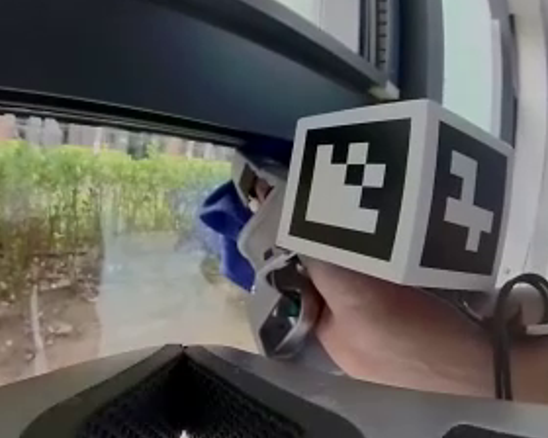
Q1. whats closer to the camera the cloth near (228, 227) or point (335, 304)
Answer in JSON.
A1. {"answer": "point (335, 304)"}

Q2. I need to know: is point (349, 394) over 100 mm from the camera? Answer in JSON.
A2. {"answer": false}

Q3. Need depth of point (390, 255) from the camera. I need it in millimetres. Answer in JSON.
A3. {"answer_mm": 101}

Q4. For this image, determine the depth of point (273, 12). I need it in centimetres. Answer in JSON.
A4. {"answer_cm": 18}

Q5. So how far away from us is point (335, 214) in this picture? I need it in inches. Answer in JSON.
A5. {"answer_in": 5}

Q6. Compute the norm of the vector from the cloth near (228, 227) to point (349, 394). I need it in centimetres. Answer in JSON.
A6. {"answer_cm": 19}

